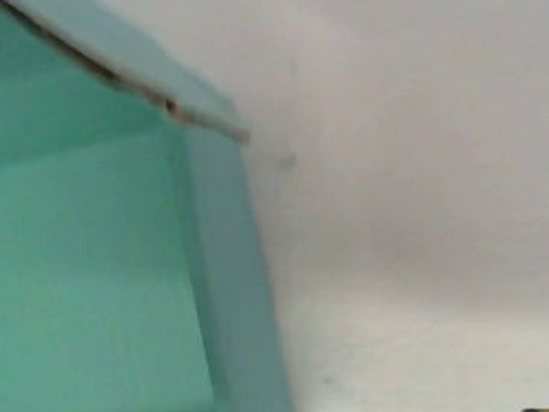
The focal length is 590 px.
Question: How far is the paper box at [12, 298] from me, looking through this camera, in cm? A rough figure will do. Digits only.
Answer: 19

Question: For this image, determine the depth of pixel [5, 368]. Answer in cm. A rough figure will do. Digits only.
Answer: 19

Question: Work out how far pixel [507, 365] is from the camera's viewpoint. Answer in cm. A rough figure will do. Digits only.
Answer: 16

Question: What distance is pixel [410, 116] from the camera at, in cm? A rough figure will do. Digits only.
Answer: 17

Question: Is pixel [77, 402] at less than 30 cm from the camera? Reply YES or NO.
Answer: YES

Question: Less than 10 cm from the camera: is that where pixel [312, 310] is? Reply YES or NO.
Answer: NO

